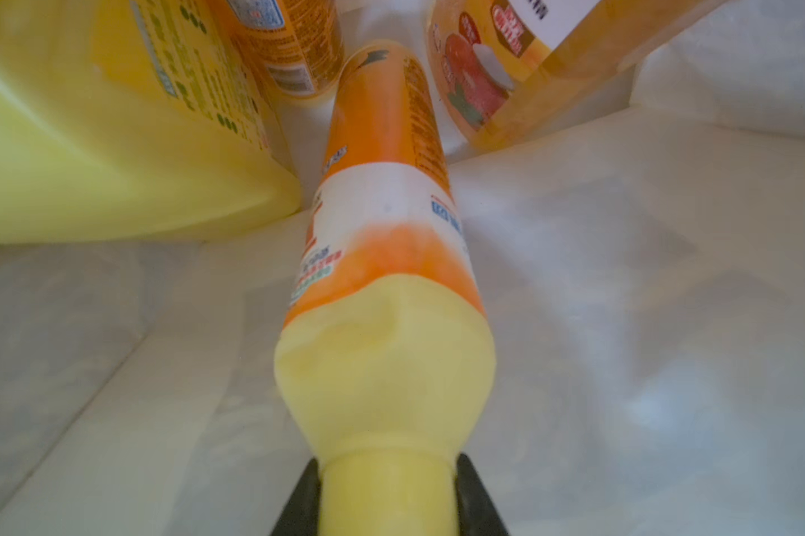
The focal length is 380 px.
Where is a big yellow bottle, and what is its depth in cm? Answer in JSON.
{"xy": [398, 272], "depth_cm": 9.1}
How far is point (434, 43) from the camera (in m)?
0.203
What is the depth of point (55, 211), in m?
0.099
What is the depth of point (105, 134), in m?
0.088
